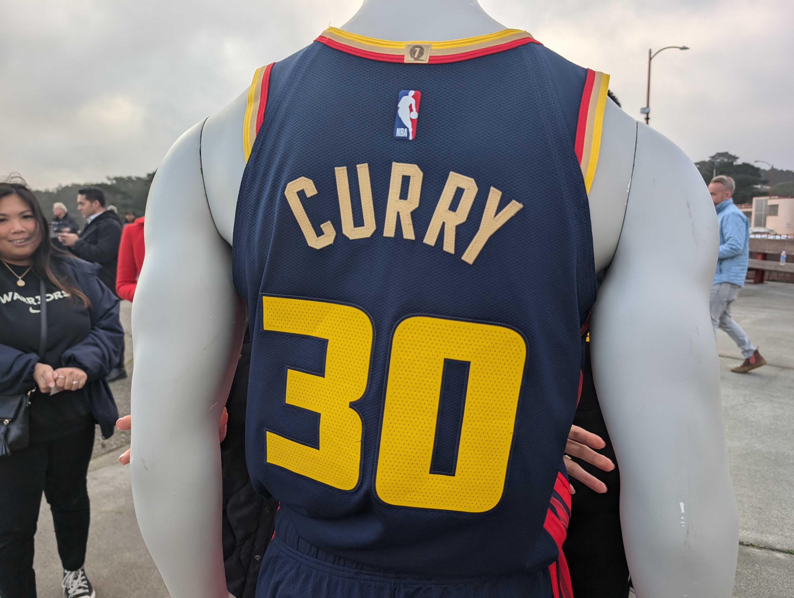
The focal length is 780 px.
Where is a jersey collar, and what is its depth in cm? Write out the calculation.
Pixel: (423, 48)
Opposite edges: (315, 40), (539, 43)
Size in the image = sqrt((539 - 315)^2 + (43 - 40)^2) = 224 px
Real size ≈ 24.9 cm
Distance = focal length * real size / size in the image = 780 * 24.9 / 224 = 86.7 cm
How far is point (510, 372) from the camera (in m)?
0.841
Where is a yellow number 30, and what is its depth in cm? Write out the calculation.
Pixel: (403, 403)
Opposite edges: (265, 327), (511, 439)
Size in the image = sqrt((511 - 265)^2 + (439 - 327)^2) = 270 px
Real size ≈ 29.8 cm
Distance = focal length * real size / size in the image = 780 * 29.8 / 270 = 86.1 cm
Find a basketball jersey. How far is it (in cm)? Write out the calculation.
Pixel: (419, 299)
Opposite edges: (415, 573), (419, 44)
Size in the image = sqrt((419 - 415)^2 + (573 - 44)^2) = 529 px
Real size ≈ 58.2 cm
Distance = focal length * real size / size in the image = 780 * 58.2 / 529 = 85.8 cm
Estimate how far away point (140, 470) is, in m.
0.972
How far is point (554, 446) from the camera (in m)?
0.879
